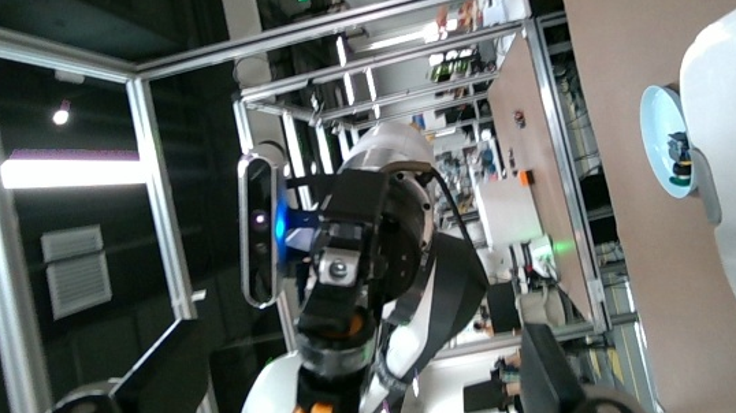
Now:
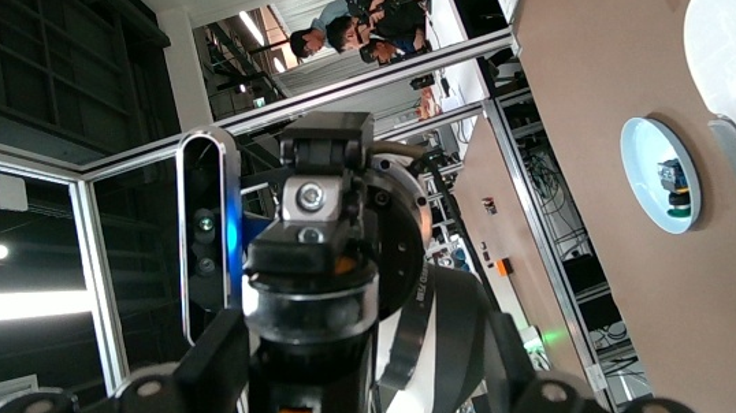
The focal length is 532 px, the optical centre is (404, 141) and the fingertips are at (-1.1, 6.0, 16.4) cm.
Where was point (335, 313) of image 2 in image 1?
[348, 360]
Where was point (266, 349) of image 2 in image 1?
[305, 368]
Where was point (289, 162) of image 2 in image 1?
[325, 231]
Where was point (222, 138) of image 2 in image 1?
[274, 158]
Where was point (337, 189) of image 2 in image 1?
[355, 263]
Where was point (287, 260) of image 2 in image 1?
[322, 327]
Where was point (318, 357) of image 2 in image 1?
[337, 378]
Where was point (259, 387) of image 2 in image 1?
[300, 389]
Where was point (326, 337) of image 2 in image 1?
[342, 372]
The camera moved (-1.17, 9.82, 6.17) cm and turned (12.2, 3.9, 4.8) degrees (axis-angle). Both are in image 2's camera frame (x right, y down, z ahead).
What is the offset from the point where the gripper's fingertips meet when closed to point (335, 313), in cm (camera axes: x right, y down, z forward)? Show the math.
Same point in image 1: (348, 360)
Lens distortion: small
Corrected for the turn = (348, 360) rotated by (-12.2, -3.9, -4.8) degrees = (328, 517)
Parallax in y = 517 - 313 = 204 px
Pixels from centre = 517 - 141 = 376 px
Depth = (focal length × move down - pixels from centre × move ahead) / parallax = (532 × 9.82 - 376 × 6.17) / 204 = (5224.24 - 2319.92) / 204 = 2904.32 / 204 = 14.2 cm
Right of the camera = (x - centre x) × depth / focal length = (335 - 404) × 14.2 / 532 = -1.8 cm
Down from the camera = (y - centre y) × depth / focal length = (313 - 141) × 14.2 / 532 = 4.6 cm
From the fingertips = (right, down, depth) - fingertips = (-1.8, 4.6, 14.2) - (-1.1, 6.0, 16.4) = (-0.7, -1.4, -2.2) cm
If I closed now, would that point be between the fingertips? maybe
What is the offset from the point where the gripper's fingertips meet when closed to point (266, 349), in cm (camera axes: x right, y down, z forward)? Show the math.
Same point in image 1: (305, 368)
Lens distortion: small
Corrected for the turn = (305, 368) rotated by (-12.2, -3.9, -4.8) degrees = (279, 533)
Parallax in y = 533 - 349 = 184 px
Pixels from centre = 533 - 141 = 392 px
Depth = (focal length × move down - pixels from centre × move ahead) / parallax = (532 × 9.82 - 392 × 6.17) / 184 = (5224.24 - 2418.64) / 184 = 2805.6 / 184 = 15.2 cm
Right of the camera = (x - centre x) × depth / focal length = (266 - 404) × 15.2 / 532 = -3.9 cm
Down from the camera = (y - centre y) × depth / focal length = (349 - 141) × 15.2 / 532 = 5.9 cm
From the fingertips = (right, down, depth) - fingertips = (-3.9, 5.9, 15.2) - (-1.1, 6.0, 16.4) = (-2.8, -0.1, -1.2) cm
If I closed now, would that point be between the fingertips? maybe
